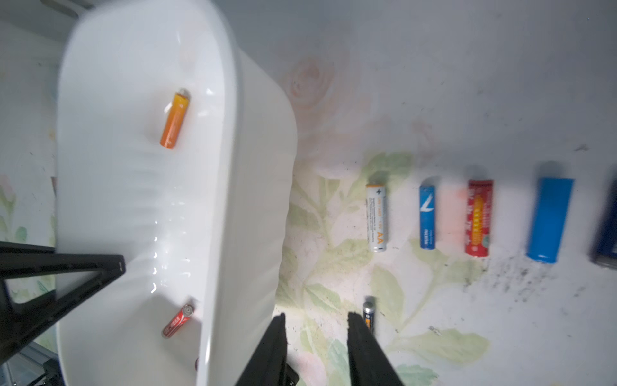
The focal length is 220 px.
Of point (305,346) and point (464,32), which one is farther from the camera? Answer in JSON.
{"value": "point (305,346)"}
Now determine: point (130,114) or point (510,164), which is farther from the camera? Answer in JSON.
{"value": "point (130,114)"}
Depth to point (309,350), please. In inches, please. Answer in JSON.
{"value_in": 8.2}
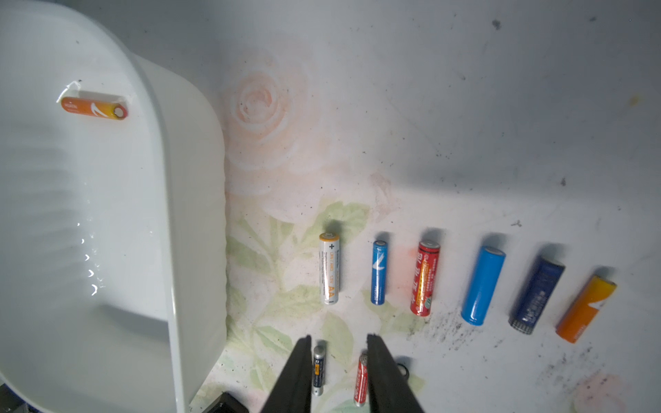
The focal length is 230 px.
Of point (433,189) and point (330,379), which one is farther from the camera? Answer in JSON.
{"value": "point (330,379)"}
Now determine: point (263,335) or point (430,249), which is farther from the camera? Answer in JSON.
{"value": "point (263,335)"}
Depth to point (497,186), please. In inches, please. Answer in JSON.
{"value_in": 5.6}
